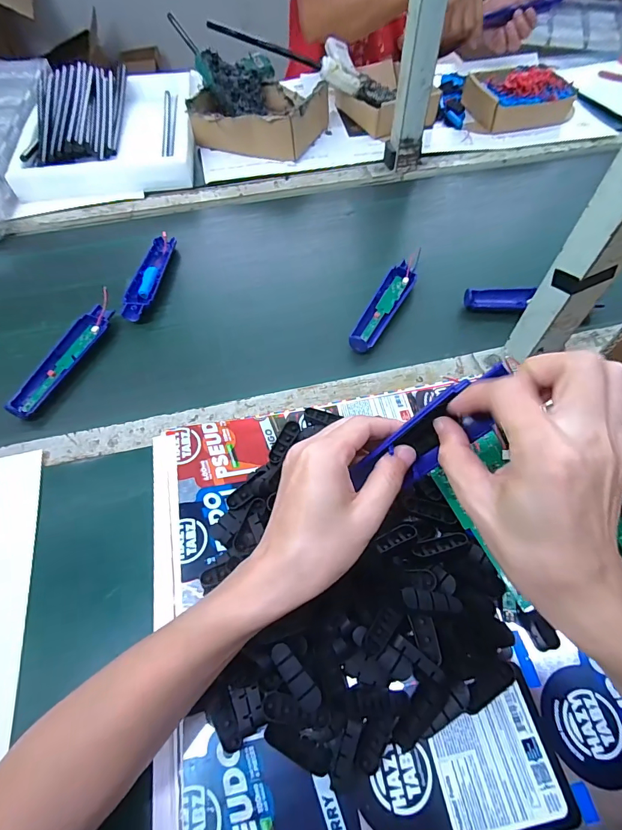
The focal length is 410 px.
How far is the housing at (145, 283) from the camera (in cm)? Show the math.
Endpoints: (170, 237), (128, 321)
Physical size ≈ 13.4 cm
Apparent size = √((170 - 128)² + (321 - 237)²) = 94 px
Distance from the camera = focal length × physical size / apparent size = 410 × 13.4 / 94 = 58.4 cm
